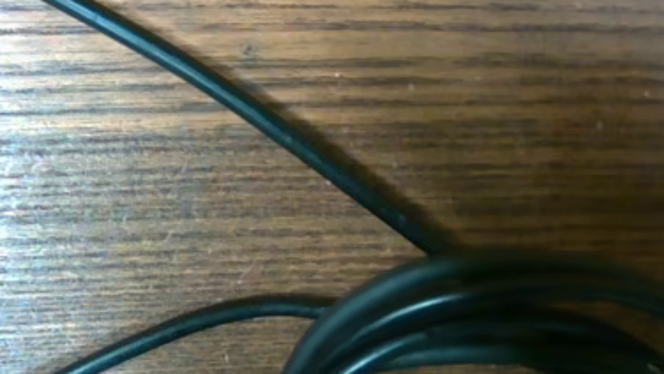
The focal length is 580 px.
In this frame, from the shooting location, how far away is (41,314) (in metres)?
0.09

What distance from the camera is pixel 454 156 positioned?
0.10m

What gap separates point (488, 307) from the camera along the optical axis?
0.290ft

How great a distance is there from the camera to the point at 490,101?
10.0 cm

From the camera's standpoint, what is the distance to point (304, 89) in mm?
94

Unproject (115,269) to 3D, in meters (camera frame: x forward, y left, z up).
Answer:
(0.091, 0.036, -0.014)

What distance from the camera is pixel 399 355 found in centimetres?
8.7

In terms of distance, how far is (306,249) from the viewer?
0.10 m

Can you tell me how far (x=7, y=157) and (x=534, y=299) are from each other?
0.279 feet

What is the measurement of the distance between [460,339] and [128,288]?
0.05 meters

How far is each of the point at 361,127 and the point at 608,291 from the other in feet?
0.15

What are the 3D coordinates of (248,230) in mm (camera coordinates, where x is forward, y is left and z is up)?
(95, 14, -7)

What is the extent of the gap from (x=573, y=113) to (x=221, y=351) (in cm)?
7.3

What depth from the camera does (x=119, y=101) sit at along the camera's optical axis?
9.0cm

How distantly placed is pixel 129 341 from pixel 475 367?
0.06 meters

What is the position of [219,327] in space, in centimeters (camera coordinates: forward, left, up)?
(9.5, 1.9, -2.4)

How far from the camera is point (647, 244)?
107mm

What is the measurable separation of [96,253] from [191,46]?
0.120ft
